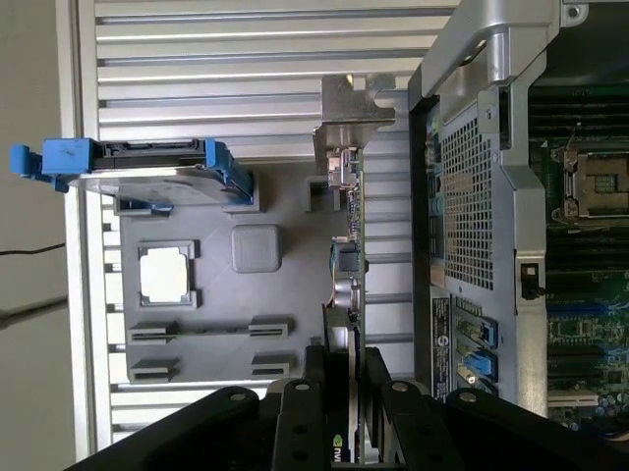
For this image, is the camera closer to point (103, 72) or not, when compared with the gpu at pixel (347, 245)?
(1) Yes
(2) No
2
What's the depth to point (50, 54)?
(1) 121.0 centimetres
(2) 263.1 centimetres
1
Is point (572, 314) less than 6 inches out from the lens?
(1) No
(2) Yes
1
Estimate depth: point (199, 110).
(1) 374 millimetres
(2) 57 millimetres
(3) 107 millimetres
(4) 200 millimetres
1
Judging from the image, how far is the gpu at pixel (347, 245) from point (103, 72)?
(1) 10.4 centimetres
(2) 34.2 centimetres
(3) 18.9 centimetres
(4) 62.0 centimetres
2
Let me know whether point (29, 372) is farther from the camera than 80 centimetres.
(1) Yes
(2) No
1
